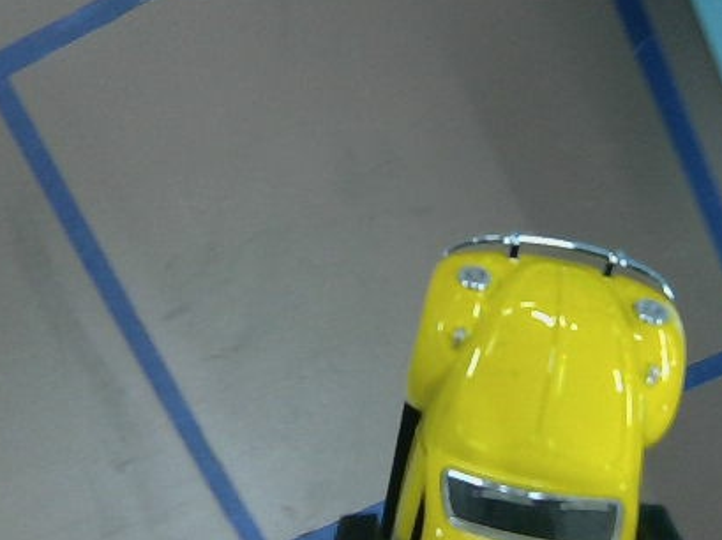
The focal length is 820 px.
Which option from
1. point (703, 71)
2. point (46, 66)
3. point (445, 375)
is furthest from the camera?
point (46, 66)

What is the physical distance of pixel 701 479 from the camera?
1.144 feet

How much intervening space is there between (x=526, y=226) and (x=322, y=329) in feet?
0.315

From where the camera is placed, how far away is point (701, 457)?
347 mm

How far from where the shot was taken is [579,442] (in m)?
0.128

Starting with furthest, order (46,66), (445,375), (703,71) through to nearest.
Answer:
1. (46,66)
2. (703,71)
3. (445,375)

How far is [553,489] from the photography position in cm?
12.6

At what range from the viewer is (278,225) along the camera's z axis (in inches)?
13.47

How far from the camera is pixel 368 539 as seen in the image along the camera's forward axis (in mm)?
145

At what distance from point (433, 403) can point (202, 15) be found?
0.772 ft

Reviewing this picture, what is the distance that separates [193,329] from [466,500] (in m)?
0.244

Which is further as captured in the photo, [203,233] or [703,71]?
[203,233]

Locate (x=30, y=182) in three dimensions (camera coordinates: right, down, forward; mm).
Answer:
(-134, -36, 348)

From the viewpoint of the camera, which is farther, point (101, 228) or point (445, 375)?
point (101, 228)

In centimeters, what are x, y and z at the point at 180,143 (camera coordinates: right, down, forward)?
(-7.2, -5.1, 33.9)

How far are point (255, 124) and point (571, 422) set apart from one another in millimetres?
234

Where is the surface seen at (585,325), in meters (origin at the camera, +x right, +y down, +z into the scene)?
(0.037, 0.009, 0.134)

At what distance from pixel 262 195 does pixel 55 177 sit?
84 millimetres

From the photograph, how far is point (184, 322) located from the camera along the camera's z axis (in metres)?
0.355

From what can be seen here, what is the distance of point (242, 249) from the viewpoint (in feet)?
1.134

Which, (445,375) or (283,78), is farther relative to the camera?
(283,78)

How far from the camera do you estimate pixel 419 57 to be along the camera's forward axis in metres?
0.322

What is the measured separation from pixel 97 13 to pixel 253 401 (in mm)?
169
